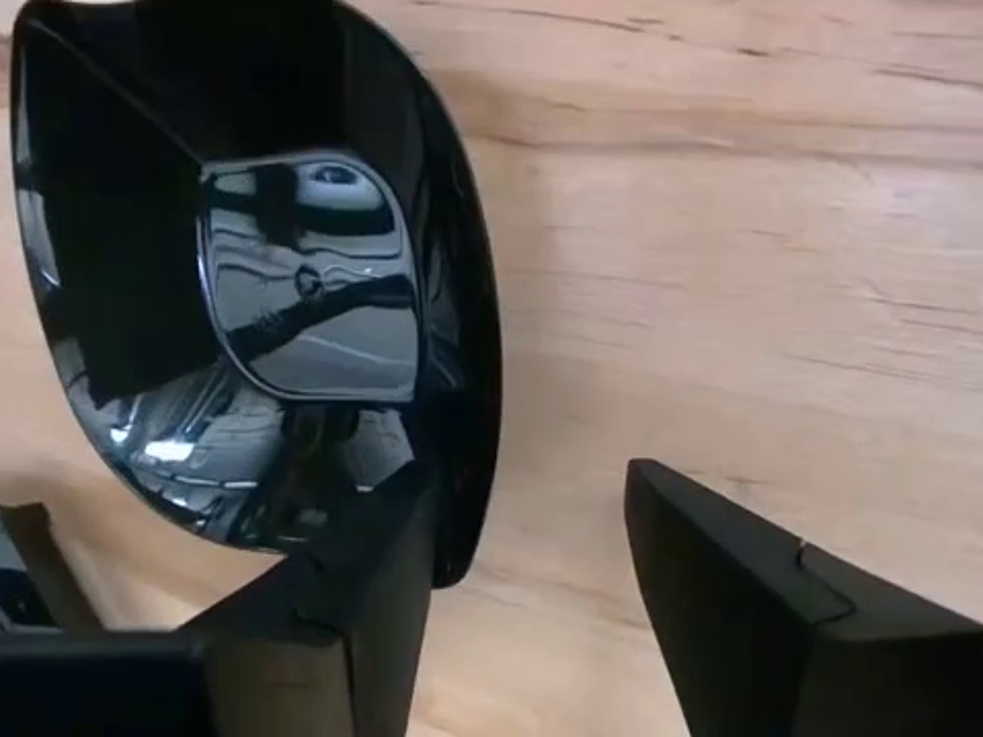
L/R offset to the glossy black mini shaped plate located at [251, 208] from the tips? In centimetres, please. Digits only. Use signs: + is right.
-4.9

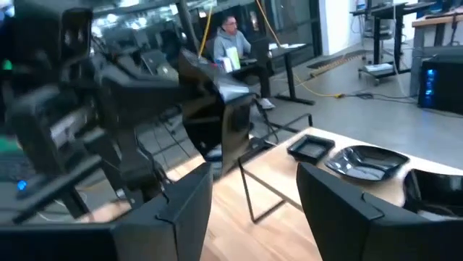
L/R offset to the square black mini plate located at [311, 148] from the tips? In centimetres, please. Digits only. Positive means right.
+12.7

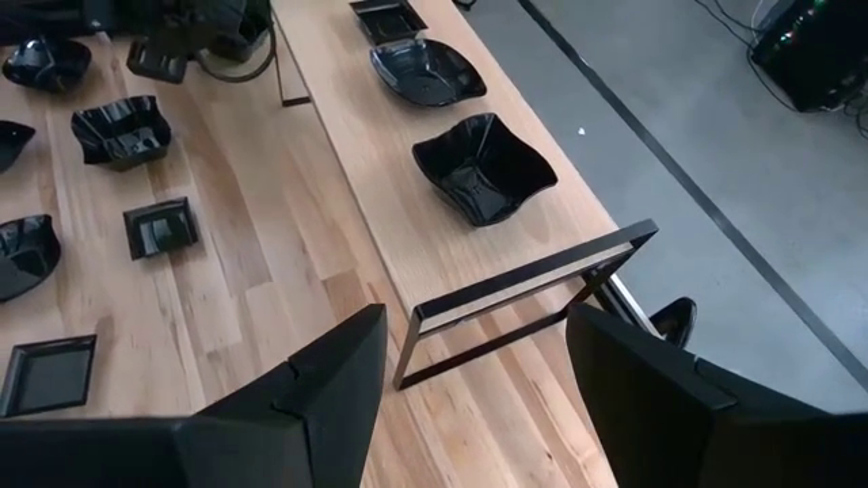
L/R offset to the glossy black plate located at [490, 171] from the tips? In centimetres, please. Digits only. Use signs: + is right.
+2.8

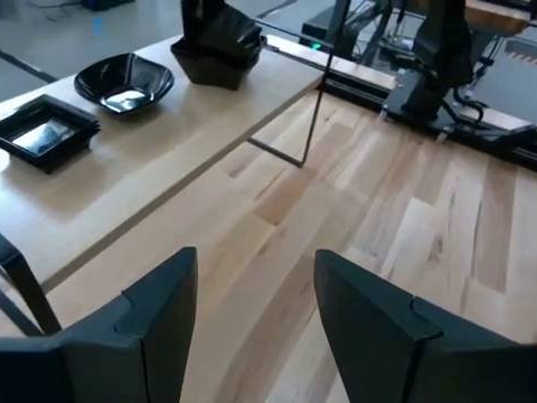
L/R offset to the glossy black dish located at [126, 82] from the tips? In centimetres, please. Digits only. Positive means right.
-11.3

